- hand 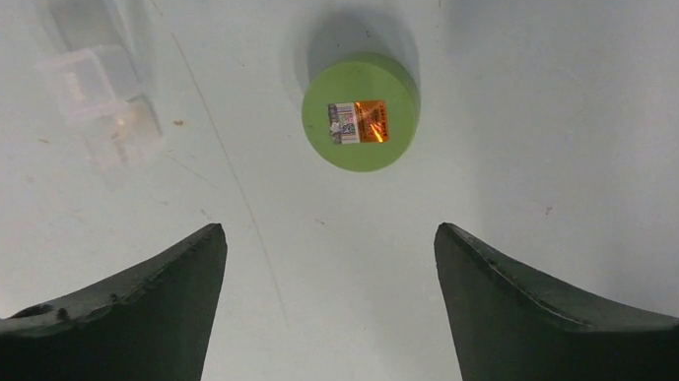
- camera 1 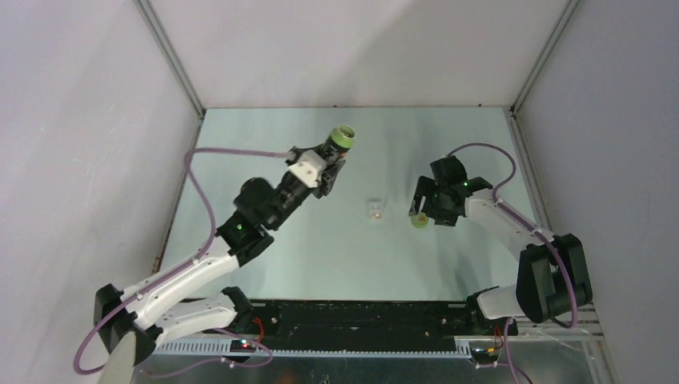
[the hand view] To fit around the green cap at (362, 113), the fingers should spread 5.1 cm.
